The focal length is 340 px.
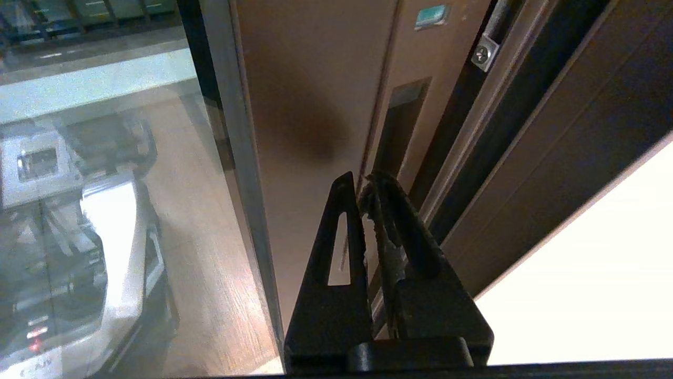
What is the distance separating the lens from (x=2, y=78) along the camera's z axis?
1.289 meters

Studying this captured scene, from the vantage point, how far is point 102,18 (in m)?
1.458

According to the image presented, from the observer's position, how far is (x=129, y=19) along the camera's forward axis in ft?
4.976

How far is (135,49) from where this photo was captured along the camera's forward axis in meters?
1.470

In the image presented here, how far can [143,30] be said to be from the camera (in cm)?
153.0

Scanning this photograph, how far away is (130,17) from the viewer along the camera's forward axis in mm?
1516

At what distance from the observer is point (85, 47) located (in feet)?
4.686

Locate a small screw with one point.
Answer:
(481, 53)

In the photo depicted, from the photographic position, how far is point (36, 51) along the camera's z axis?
4.478ft

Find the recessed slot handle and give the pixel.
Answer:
[399,127]
